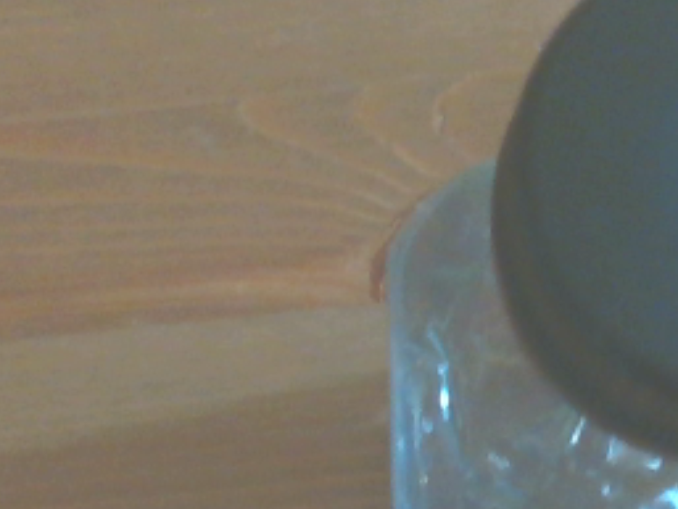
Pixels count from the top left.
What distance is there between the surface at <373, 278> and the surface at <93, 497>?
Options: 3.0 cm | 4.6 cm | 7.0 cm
7.0 cm
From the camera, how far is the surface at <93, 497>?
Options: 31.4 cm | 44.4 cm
31.4 cm
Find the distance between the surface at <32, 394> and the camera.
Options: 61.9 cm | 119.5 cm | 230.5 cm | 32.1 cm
32.1 cm
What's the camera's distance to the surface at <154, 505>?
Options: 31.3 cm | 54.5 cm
31.3 cm
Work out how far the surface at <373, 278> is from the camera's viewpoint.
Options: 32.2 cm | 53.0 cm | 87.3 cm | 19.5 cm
32.2 cm
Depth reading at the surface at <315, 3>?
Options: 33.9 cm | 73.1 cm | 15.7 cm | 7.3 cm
33.9 cm
